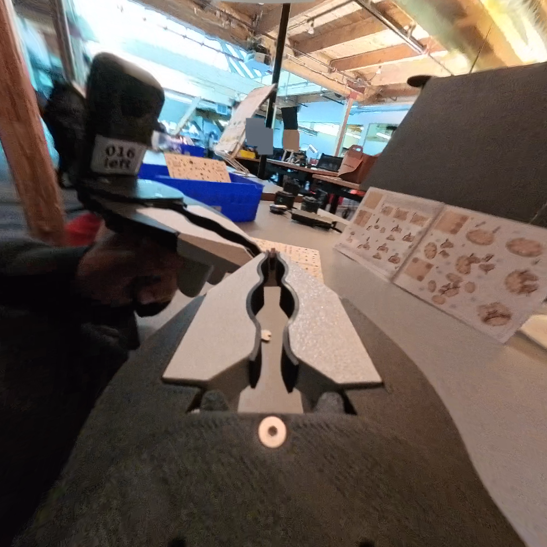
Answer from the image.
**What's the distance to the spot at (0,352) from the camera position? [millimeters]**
146 mm

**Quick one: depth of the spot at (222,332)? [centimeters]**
7.9 cm

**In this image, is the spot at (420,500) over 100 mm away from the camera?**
nope

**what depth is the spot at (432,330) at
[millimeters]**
337 mm

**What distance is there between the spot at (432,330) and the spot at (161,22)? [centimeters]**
722.7 cm

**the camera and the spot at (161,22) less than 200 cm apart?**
nope

